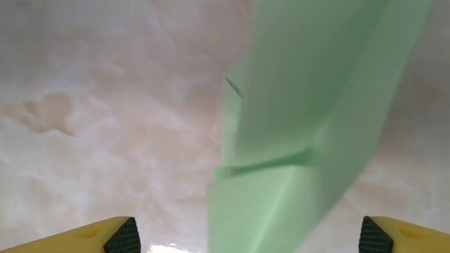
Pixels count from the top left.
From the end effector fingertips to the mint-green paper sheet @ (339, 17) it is 11 cm.
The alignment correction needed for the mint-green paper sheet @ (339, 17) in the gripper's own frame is 4 cm right and 4 cm up.
